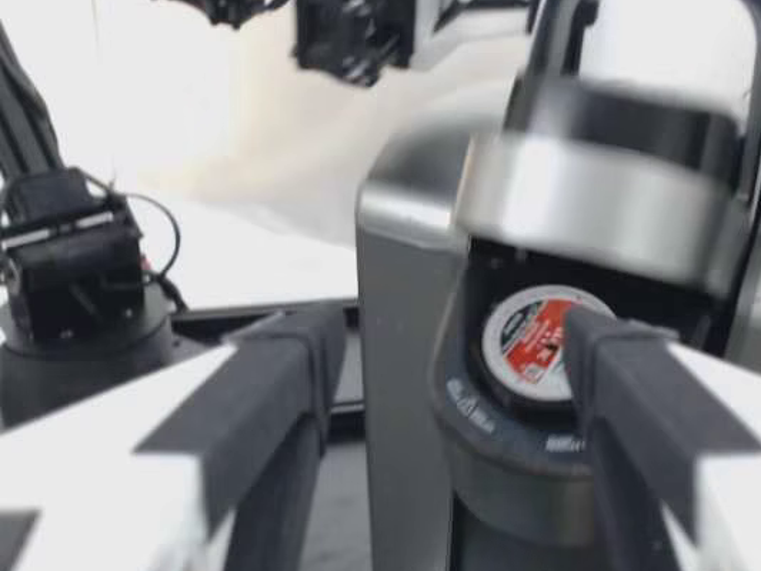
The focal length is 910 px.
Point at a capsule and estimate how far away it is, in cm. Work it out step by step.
Location: (538, 334)
Opposite edges: (511, 391), (566, 286)
Apparent span = sqrt((566 - 511)^2 + (391 - 286)^2) = 119 px
True span ≈ 4.1 cm
Depth = focal length * true span / apparent span = 910 * 4.1 / 119 = 31.4 cm
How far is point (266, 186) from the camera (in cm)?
102.2
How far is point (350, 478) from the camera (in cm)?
67.6
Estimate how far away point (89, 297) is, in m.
0.625
